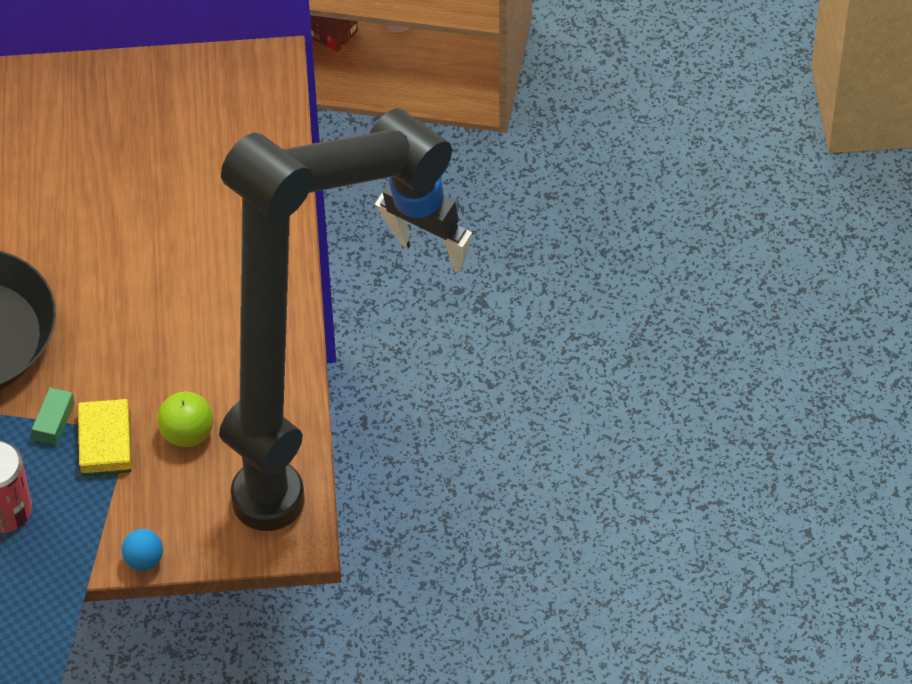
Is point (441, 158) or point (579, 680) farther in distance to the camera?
point (579, 680)

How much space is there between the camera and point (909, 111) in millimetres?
5177

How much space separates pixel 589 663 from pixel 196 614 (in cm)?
61.9

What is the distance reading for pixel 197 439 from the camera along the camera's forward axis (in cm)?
389.5

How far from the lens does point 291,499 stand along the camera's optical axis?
3.84m

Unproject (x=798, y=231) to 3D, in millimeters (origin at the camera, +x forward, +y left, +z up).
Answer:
(5156, -586, 190)

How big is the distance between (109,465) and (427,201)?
1.906ft

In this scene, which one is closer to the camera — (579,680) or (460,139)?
(579,680)

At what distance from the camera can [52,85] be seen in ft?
14.11

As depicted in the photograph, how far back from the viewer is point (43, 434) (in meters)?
3.92

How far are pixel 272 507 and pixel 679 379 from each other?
130.2 cm

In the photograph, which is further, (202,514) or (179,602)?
(179,602)

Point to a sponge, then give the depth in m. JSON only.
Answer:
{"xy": [104, 437], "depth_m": 3.906}

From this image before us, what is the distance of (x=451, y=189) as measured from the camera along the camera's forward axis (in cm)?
521.9

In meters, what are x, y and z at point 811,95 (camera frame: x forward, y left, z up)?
(5.334, -0.629, 0.436)

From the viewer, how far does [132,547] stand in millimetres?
3782

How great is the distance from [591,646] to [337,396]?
625 millimetres

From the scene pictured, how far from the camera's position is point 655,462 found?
4879mm
